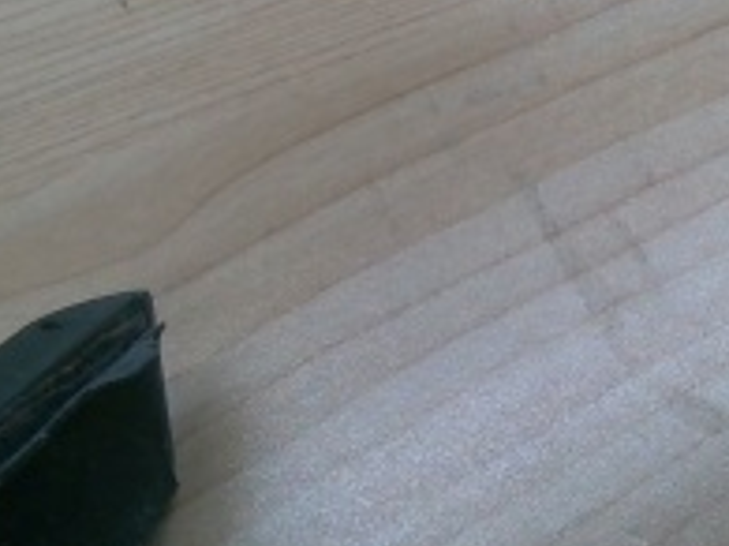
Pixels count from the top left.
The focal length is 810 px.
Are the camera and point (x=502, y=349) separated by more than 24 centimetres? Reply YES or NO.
NO
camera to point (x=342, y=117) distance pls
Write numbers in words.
Twelve centimetres
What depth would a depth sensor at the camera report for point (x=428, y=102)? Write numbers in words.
Twelve centimetres
